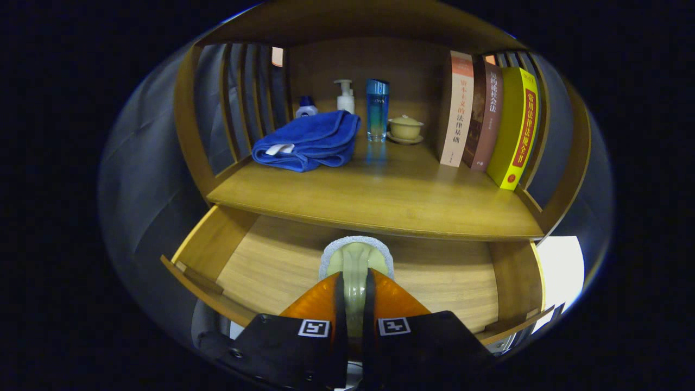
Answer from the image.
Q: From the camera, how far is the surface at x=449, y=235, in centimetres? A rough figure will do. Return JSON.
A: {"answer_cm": 17}
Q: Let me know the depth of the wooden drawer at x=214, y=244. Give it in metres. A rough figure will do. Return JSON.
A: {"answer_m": 0.24}
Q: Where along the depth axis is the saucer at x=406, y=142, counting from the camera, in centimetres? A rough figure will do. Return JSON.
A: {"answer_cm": 39}
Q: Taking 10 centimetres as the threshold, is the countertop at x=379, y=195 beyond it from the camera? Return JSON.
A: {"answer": true}
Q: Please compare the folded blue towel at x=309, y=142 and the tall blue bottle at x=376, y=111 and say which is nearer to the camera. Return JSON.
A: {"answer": "folded blue towel"}
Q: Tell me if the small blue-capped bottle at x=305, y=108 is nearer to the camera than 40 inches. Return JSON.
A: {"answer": true}
